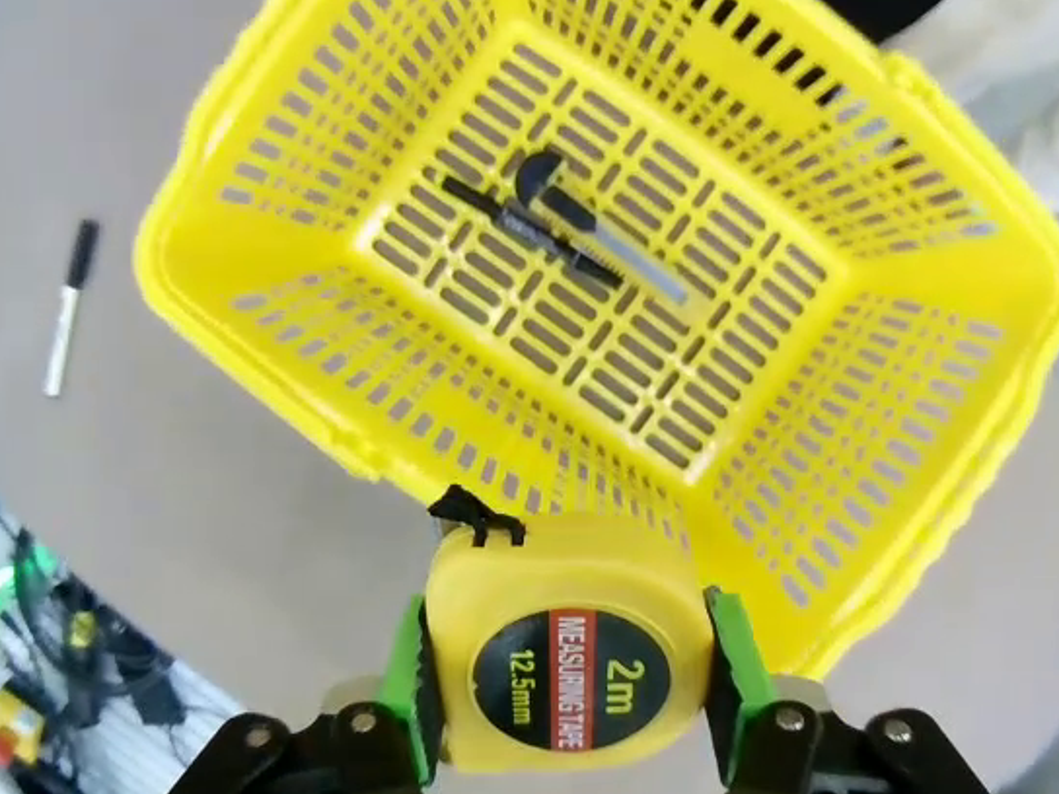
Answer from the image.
The tape measure is approximately 4.8 cm in width.
In terms of distance to the camera, between the tape measure and the basket the larger belongs to the basket.
